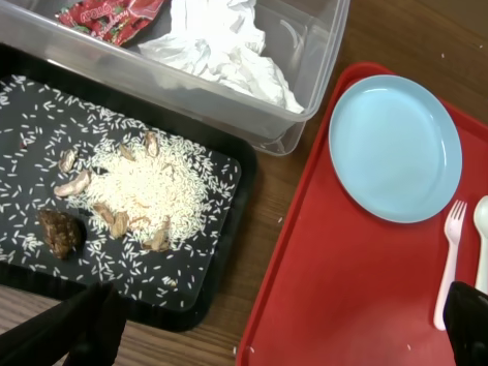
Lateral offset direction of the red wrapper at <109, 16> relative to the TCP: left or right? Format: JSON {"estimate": "left"}
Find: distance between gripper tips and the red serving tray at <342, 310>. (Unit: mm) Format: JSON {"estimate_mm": 303}
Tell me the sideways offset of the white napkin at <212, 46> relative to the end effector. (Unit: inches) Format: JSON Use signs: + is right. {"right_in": -2.9}
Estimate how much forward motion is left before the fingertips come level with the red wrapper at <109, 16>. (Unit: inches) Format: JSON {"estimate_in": 12.6}
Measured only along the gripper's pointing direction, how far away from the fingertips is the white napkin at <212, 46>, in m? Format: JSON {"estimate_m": 0.299}
